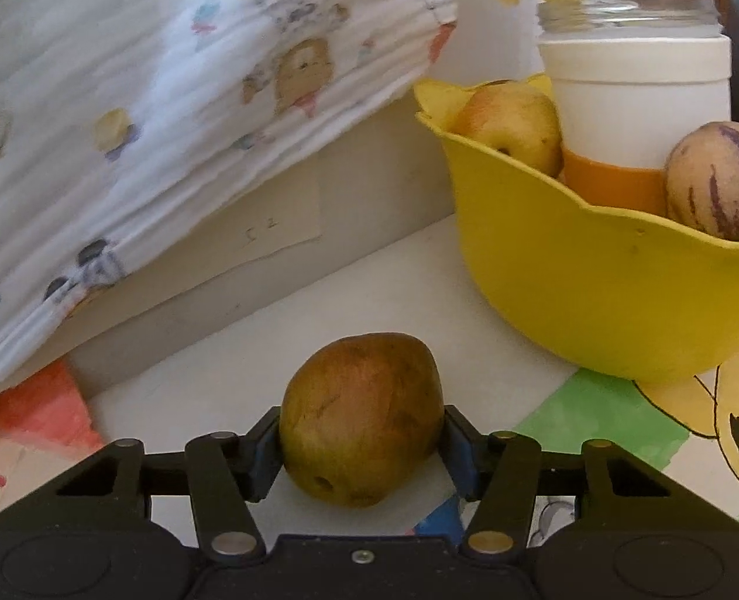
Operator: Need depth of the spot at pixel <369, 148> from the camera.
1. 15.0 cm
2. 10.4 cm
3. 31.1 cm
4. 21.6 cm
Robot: 4
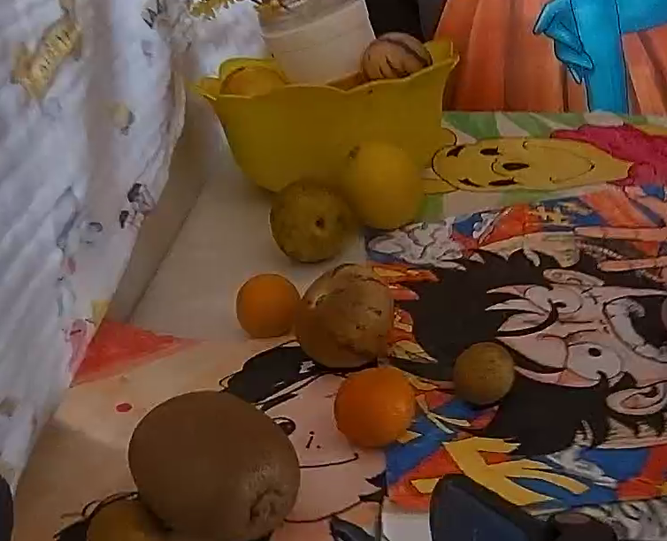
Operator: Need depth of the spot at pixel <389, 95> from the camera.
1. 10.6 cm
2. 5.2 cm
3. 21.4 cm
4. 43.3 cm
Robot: 4
